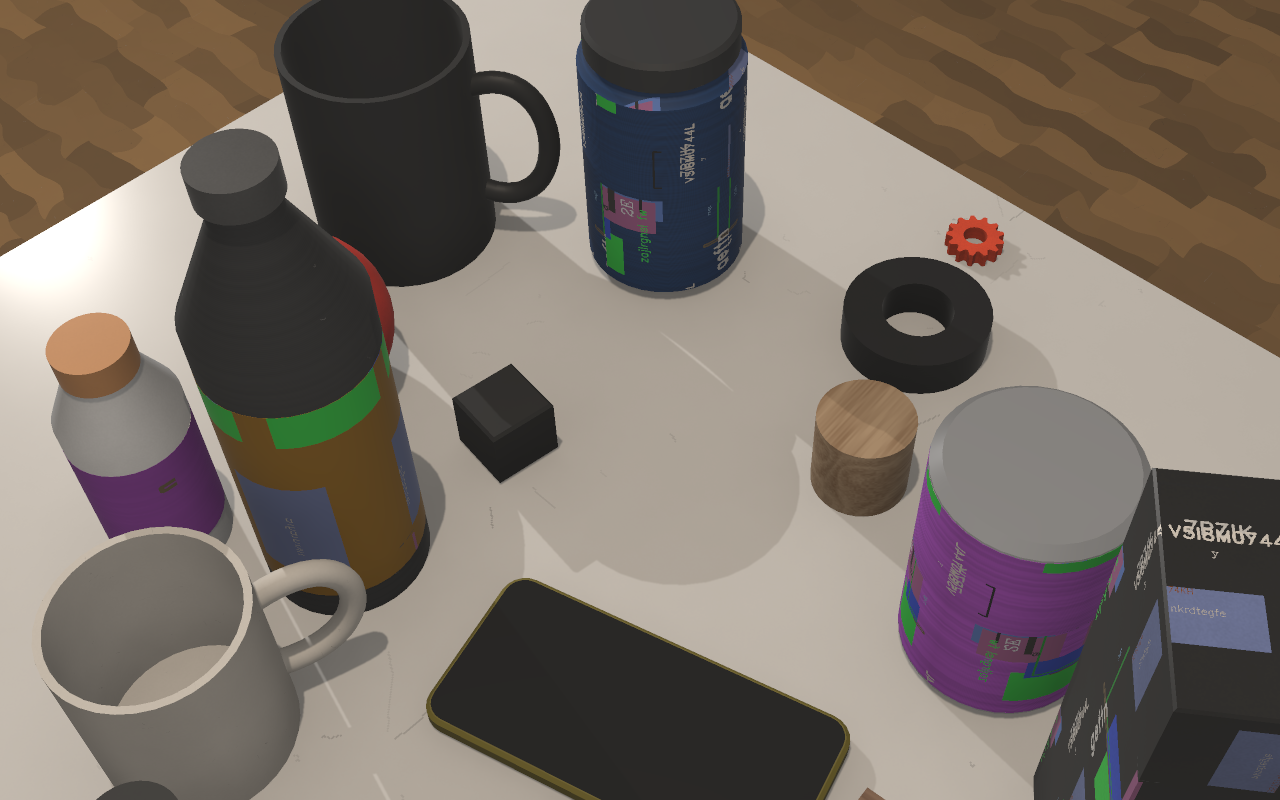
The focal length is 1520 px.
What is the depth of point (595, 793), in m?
0.546
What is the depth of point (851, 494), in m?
0.619
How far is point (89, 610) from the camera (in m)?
0.543
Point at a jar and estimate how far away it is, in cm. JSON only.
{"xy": [663, 138], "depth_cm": 63.5}
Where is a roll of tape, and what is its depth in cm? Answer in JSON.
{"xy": [912, 353], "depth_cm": 66.1}
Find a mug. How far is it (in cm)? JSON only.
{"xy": [167, 638], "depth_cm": 58.4}
